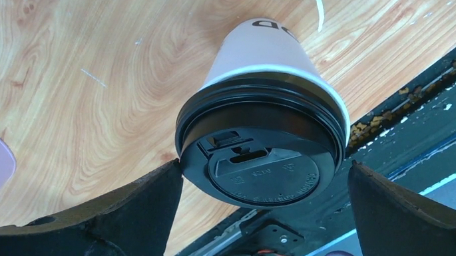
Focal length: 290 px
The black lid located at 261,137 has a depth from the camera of 123 mm.
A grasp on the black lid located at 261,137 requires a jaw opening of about 78 mm.
